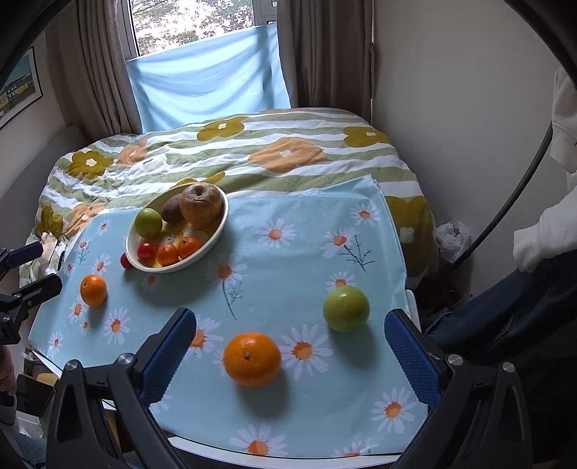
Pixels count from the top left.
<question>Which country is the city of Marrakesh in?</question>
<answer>Marrakesh is in Morocco.</answer>
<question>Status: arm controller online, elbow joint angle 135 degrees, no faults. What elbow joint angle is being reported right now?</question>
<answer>The reported elbow joint angle is 135 degrees.</answer>
<question>closest to cam between point (467, 204) and point (226, 293)?</question>
<answer>Point (226, 293)</answer>
<question>Depth to the green fruit near (345, 309), please.</question>
<answer>0.217 meters</answer>
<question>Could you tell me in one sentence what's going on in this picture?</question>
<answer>A gripper with two dark fingers is over a table covered in a daisy-patterned cloth, with a bowl of fruit and a few loose pieces of fruit on it, in front of a bed by a window.</answer>
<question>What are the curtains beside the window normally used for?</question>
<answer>They are normally used to block light and give privacy.</answer>
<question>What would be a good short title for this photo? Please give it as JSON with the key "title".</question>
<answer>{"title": "Fruit on a Daisy Tablecloth in a Bedroom"}</answer>
